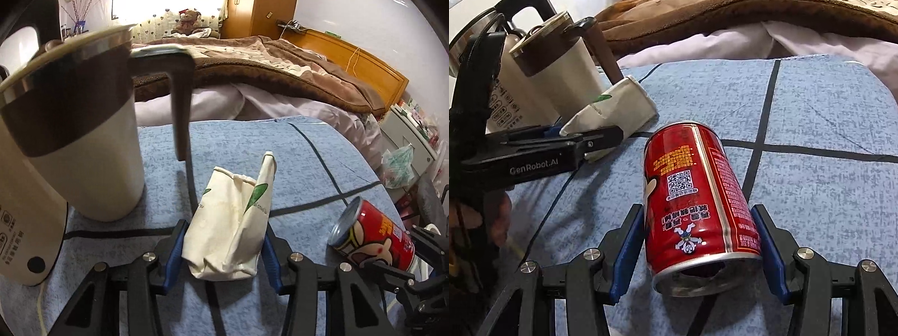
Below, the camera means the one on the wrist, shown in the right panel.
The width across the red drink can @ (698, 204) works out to 47 mm.
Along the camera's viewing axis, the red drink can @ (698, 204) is 92 mm out.
